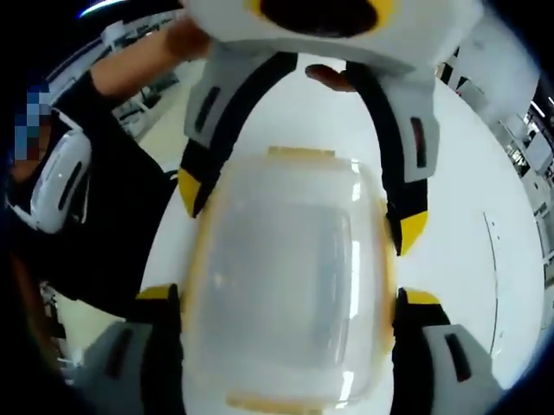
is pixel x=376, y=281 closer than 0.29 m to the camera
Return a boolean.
True
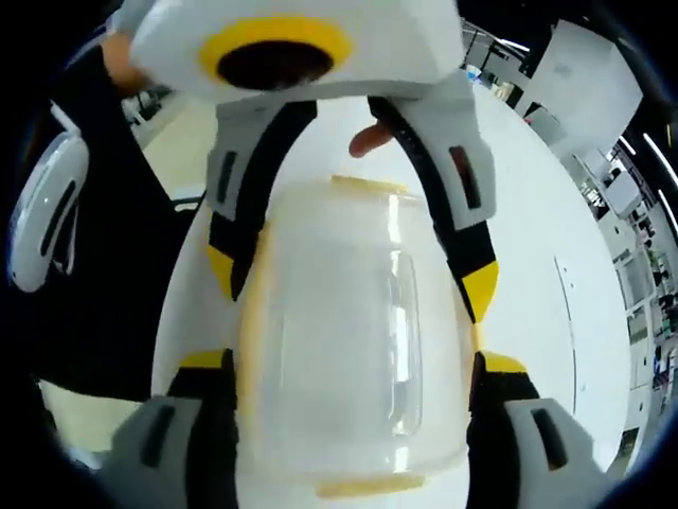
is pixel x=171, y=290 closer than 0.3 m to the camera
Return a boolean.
True
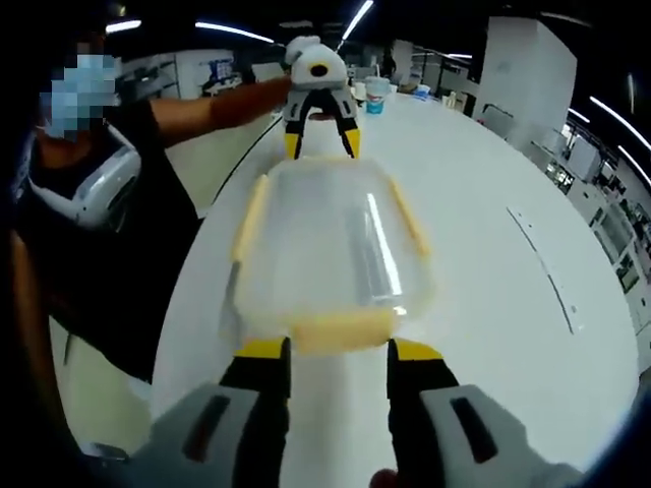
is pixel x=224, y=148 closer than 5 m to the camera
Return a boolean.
True
